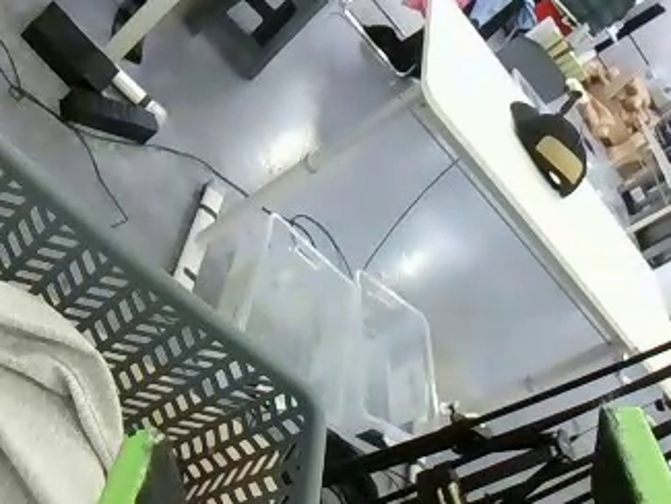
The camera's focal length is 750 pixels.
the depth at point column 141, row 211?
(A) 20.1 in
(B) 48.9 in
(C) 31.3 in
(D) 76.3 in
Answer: (D)
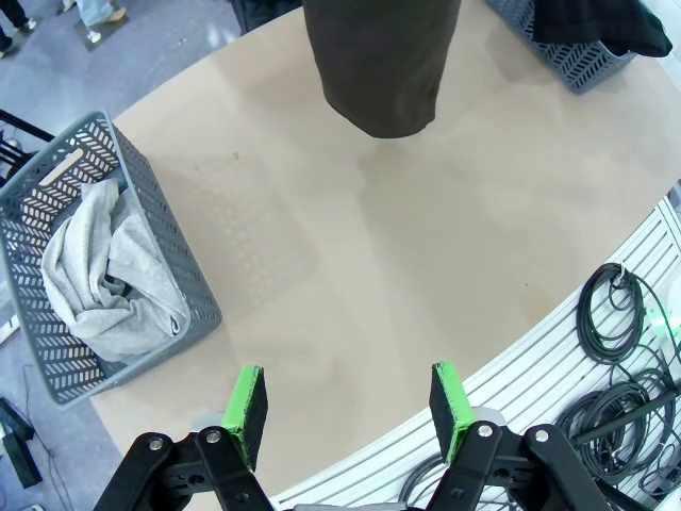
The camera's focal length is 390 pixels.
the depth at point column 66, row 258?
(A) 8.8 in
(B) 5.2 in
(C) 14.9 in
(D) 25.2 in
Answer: (C)
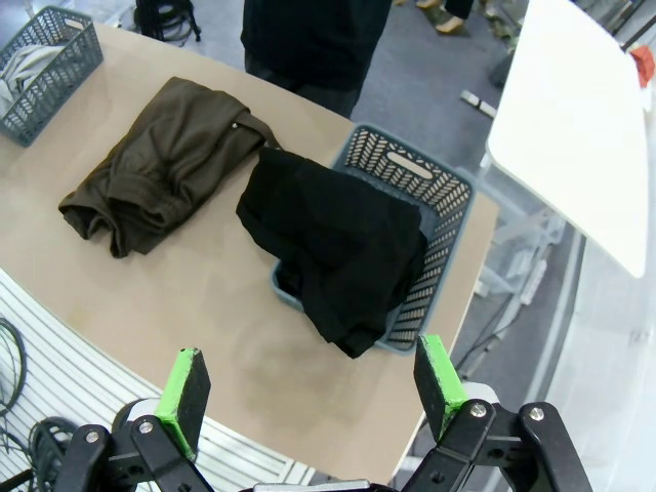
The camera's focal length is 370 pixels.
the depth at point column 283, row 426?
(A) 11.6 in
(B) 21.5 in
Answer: (B)
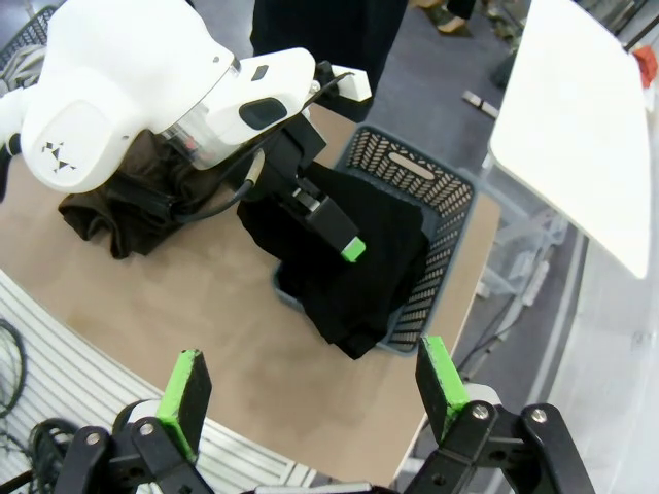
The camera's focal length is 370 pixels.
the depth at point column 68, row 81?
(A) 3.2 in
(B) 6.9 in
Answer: (B)
